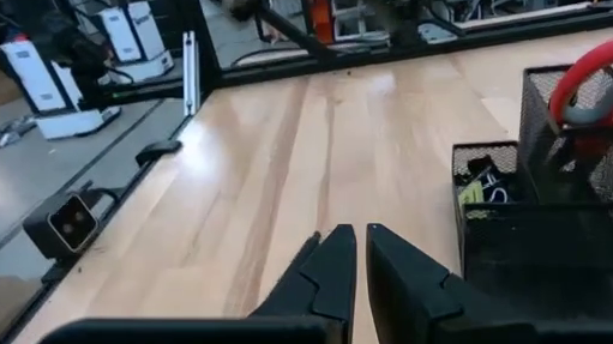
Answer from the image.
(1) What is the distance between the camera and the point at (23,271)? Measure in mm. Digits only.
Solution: 1713
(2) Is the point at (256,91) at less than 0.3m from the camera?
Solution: No.
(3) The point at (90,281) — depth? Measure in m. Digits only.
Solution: 0.331
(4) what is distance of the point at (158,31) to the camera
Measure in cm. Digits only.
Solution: 373.1
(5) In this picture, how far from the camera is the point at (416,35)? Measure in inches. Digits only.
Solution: 26.0
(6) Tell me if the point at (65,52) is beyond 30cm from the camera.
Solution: Yes.
